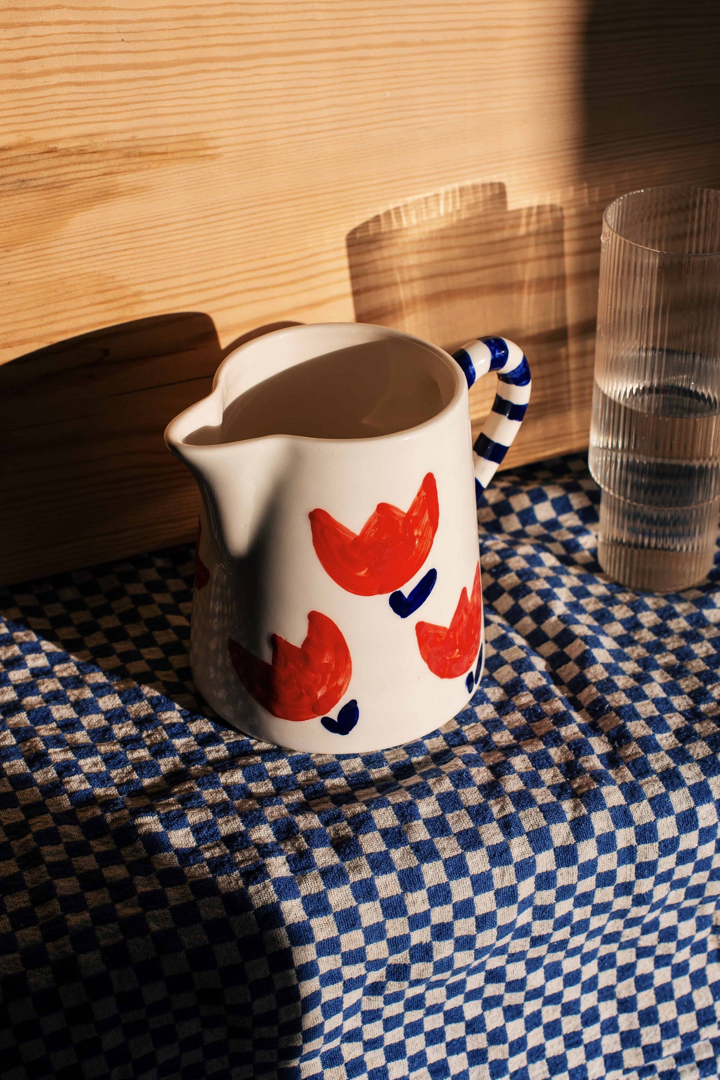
The estimated length of the pitcher rim @ (x=322, y=439) is 0.107m.
The vector from the blue and white striped handle @ (x=502, y=404) to the ceramic pitcher @ (x=343, y=530) has a length of 0.112m.
The span of the pitcher spout @ (x=228, y=472) from edge to edge is 0.034m.
The distance between the lens and the blue and white striped handle @ (x=502, y=404) is 0.563m.
The estimated length of the ceramic pitcher @ (x=343, y=530) is 0.156m.
